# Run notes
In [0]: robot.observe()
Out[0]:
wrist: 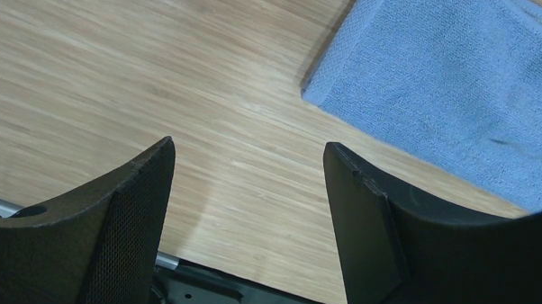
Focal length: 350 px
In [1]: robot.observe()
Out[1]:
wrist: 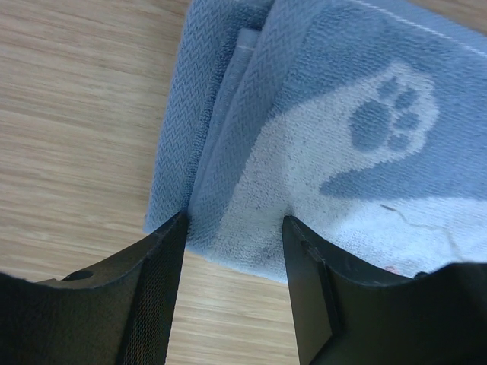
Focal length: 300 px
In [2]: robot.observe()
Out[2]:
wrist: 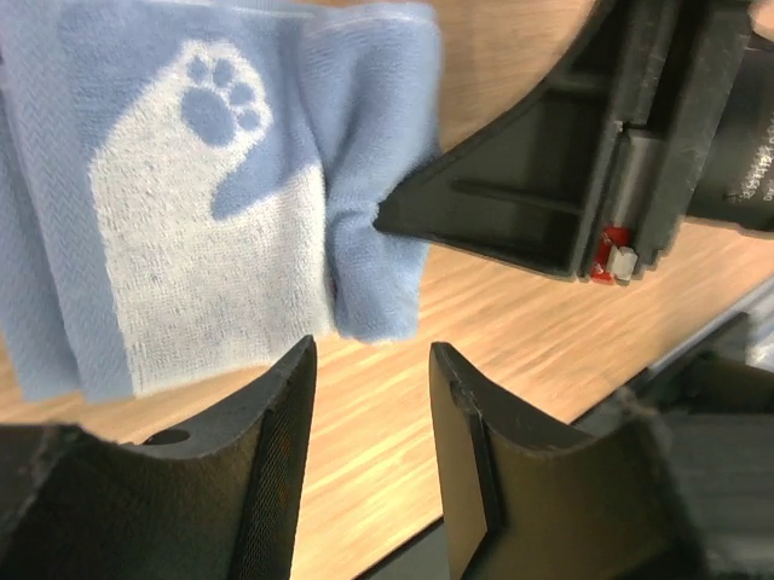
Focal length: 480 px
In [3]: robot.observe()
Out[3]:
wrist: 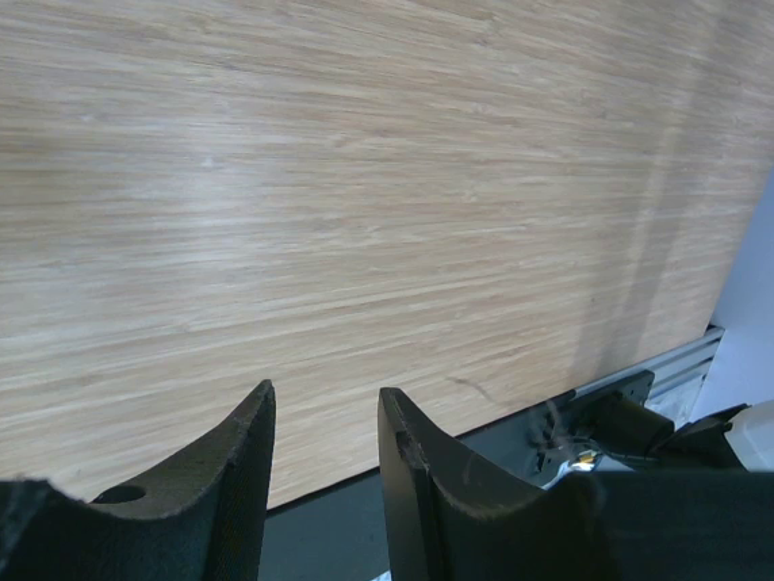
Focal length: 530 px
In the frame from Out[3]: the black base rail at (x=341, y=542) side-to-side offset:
Right: 0.3 cm
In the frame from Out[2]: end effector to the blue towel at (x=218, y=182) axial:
6.1 cm
